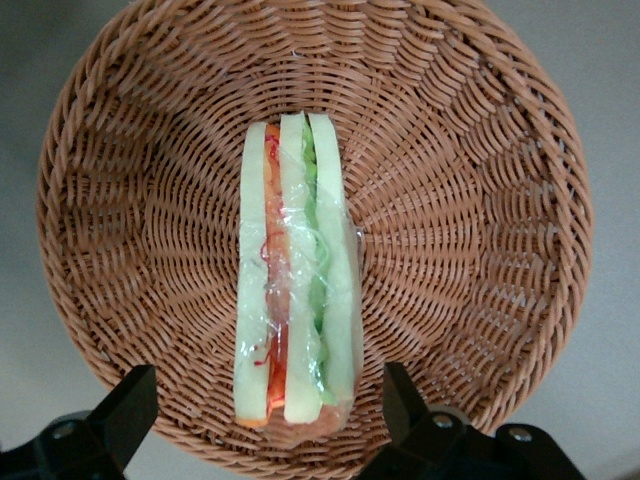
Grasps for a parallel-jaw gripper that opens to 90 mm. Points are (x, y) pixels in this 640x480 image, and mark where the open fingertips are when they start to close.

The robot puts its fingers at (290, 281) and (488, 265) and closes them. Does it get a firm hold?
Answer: No

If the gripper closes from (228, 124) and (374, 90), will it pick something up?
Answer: No

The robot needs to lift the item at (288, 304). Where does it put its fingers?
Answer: [[204, 333], [399, 317]]

